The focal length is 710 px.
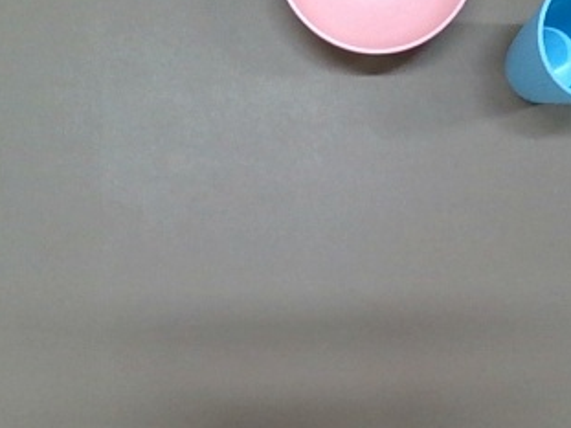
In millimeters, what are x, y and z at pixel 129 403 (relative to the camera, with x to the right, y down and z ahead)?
(-120, 146, 538)

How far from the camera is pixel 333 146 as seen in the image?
21.09 inches

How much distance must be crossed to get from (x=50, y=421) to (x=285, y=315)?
0.657ft

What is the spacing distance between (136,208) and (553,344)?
1.100ft

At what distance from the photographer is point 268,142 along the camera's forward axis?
535mm

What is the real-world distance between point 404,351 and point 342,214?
0.382 ft

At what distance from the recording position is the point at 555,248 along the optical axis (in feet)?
1.767

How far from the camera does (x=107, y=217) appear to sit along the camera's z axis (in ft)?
1.755

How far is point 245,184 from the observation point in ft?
1.757

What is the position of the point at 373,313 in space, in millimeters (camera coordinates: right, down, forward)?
(67, 76, 538)

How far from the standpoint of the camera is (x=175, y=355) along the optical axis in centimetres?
53.7

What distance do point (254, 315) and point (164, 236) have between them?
90 mm

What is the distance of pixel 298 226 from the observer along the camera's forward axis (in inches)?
21.12

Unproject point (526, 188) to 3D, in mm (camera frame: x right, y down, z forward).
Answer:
(181, -19, 538)

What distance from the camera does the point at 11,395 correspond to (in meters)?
0.537

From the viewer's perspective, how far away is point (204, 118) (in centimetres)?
53.4

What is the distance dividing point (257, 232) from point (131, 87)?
0.141m

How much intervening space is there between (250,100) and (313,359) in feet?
0.656
